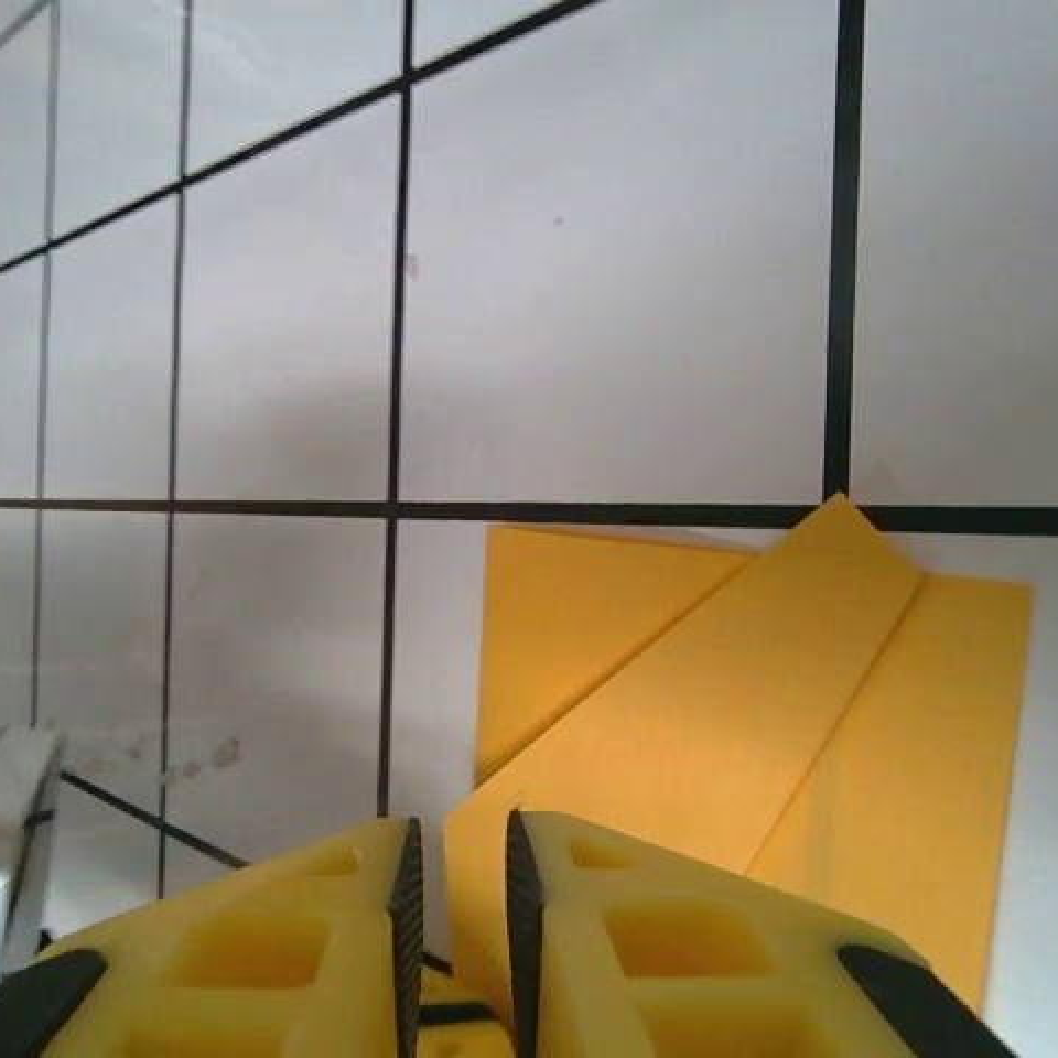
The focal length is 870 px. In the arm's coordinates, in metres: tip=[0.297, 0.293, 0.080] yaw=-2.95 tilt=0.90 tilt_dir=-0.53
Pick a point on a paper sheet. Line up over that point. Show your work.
Paper sheet: at (779, 706)
Where the gripper would land: (751, 768)
Error right in the picture ≈ 0.005 m
Error up in the picture ≈ 0.010 m
Picture right, in the arm's axes = (cos(yaw), sin(yaw)) = (cos(-2.95), sin(-2.95)) = (-0.982, -0.190)
Picture up, in the arm's axes = (-sin(yaw), cos(yaw)) = (0.190, -0.982)
Move = error right * picture right + error up * picture up = 0.005 * (-0.982, -0.190) + 0.010 * (0.190, -0.982) = (-0.003, -0.011) m
New position = tip + move = (0.297, 0.293) + (-0.003, -0.011) = (0.294, 0.282) m
Distance to move = sqrt((-0.003)^2 + (-0.011)^2) = 0.011 m
Already lined up (within 0.02 m)? 0.011 < 0.02, so yes
